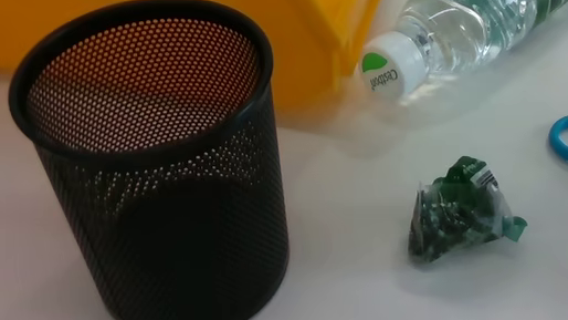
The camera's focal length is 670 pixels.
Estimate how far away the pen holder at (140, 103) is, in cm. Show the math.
Actual size ≈ 12.7 cm
Edges: (106, 9), (255, 313)
Size in pixels = √((255 - 106)² + (313 - 9)²) = 339 px
Depth = focal length · actual size / size in pixels = 670 · 12.7 / 339 = 25.1 cm
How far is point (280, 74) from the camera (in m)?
0.326
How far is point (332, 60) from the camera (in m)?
0.311
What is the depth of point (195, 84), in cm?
26.5
